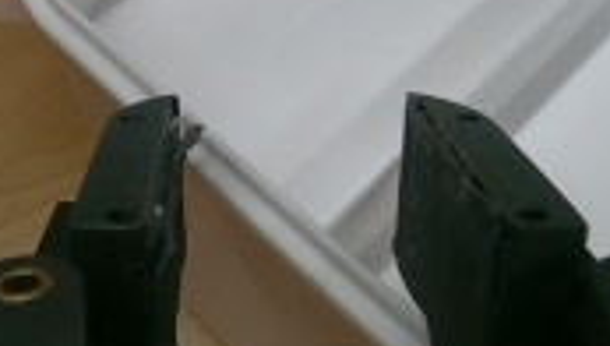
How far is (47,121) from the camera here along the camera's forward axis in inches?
10.10

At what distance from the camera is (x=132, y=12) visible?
16.3cm

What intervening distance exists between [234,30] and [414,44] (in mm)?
40

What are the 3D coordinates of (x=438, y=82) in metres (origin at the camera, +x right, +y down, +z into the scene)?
(0.029, -0.020, 0.172)

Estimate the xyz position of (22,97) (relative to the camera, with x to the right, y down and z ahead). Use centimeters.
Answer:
(-10.0, -2.7, 26.0)

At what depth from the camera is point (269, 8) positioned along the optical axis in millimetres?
170

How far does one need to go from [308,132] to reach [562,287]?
93 millimetres

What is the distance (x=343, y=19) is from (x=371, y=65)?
0.041 ft

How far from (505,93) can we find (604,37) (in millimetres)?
30

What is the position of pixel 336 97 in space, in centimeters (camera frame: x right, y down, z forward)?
(0.6, -1.6, 16.6)

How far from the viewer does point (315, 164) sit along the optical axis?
0.160 metres

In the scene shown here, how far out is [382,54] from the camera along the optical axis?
0.171 m

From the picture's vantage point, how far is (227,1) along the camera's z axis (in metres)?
0.168

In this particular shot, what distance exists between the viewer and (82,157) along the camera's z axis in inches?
9.91

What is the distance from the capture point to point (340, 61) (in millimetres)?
169

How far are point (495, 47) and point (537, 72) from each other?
1.3 cm

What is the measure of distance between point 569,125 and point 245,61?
74mm

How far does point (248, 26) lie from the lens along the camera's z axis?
0.550 ft
